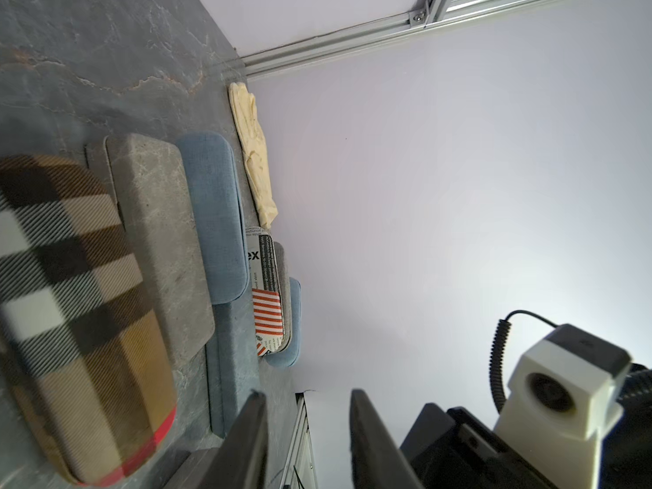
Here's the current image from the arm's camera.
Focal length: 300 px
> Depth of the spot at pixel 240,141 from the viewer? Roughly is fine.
It's 500 millimetres away.
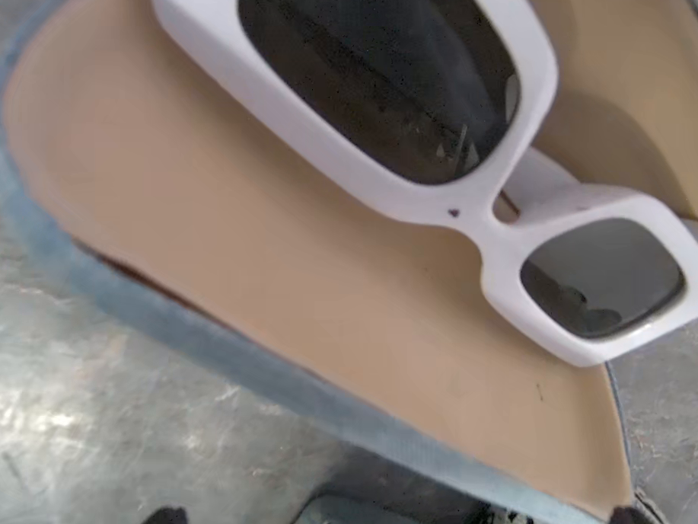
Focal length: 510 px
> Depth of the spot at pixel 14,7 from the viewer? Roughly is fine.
It's 96 millimetres away.
